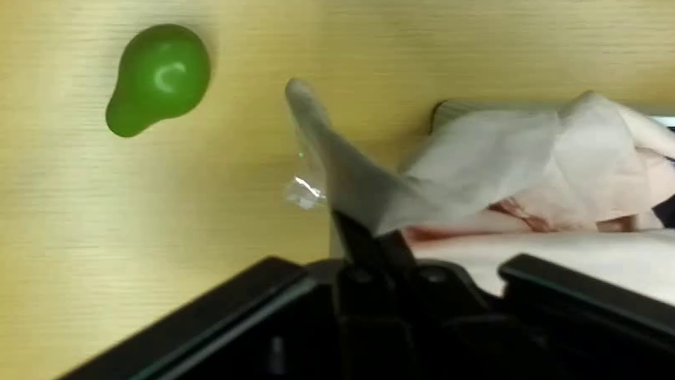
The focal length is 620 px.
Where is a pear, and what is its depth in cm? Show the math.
Position in the image: (162, 76)
Endpoints: (148, 129), (177, 24)
Span in the image = √((177 - 148)² + (129 - 24)²) = 109 px
True span ≈ 7.8 cm
Distance = focal length · true span / span in the image = 620 · 7.8 / 109 = 44.4 cm
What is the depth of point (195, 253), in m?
0.525
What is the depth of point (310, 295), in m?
0.125
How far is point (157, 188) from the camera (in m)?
0.507
